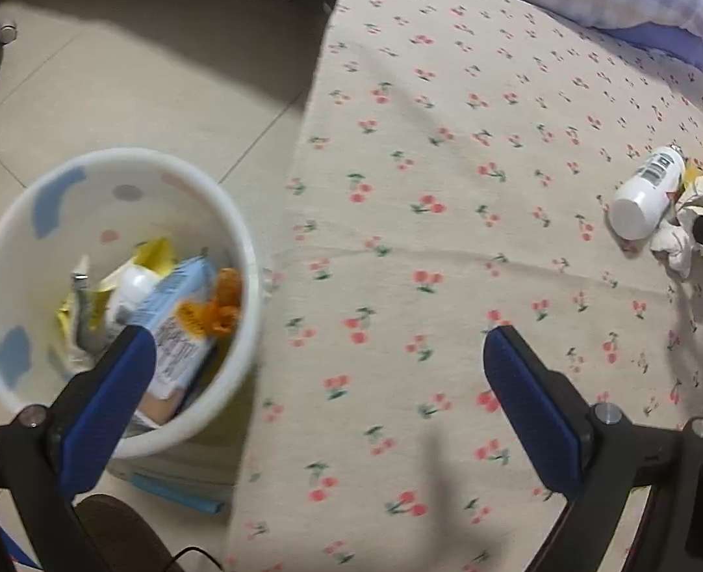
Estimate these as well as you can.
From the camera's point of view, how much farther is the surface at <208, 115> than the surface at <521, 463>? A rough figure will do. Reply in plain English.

The depth of the surface at <208, 115> exceeds that of the surface at <521, 463> by 42 centimetres.

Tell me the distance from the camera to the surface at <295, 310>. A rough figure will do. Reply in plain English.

The surface at <295, 310> appears at a camera distance of 20 centimetres.

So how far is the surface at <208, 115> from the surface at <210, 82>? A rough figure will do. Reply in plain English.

The straight-line distance between the surface at <208, 115> and the surface at <210, 82> is 8 centimetres.

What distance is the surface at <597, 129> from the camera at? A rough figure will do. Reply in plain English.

Measured from the camera, the surface at <597, 129> is 26 centimetres away.

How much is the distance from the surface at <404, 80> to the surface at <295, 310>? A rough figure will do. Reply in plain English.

The distance separating the surface at <404, 80> and the surface at <295, 310> is roughly 17 centimetres.

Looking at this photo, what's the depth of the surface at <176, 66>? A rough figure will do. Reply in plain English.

The distance from the camera to the surface at <176, 66> is 62 centimetres.

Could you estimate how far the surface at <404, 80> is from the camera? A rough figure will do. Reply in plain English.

From where the picture was taken, the surface at <404, 80> is about 25 centimetres away.

